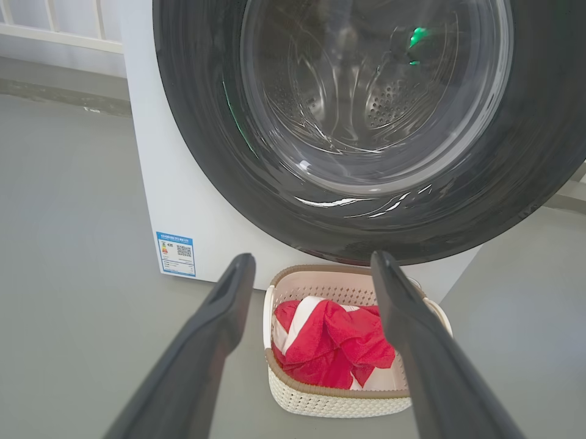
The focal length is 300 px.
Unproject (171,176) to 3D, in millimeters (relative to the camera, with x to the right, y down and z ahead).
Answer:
(-193, -68, 491)

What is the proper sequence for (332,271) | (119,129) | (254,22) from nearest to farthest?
(254,22), (332,271), (119,129)

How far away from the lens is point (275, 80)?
42.1 centimetres

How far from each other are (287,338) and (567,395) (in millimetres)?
676

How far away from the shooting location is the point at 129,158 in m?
0.905

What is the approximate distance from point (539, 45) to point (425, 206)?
0.751ft

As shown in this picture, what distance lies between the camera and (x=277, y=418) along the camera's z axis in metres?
0.451

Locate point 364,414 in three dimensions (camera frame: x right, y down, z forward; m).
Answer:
(0.115, 0.316, 0.453)

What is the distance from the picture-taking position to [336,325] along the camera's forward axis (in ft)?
1.442

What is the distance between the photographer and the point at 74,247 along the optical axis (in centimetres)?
62.1

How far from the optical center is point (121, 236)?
672 millimetres

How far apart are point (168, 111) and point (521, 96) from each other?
18.52 inches

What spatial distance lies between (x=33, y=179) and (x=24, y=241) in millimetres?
221

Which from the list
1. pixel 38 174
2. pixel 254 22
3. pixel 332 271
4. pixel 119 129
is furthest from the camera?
pixel 119 129

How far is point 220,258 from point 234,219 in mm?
101

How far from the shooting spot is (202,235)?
555mm

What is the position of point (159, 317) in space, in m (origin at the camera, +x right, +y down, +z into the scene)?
(-0.243, 0.180, 0.543)

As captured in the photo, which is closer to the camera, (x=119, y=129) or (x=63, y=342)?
(x=63, y=342)

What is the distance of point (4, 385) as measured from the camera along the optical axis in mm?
413

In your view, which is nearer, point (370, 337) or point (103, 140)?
point (370, 337)

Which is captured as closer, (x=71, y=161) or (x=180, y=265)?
(x=180, y=265)

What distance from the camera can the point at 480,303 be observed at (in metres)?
0.756

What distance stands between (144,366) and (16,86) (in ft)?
3.642
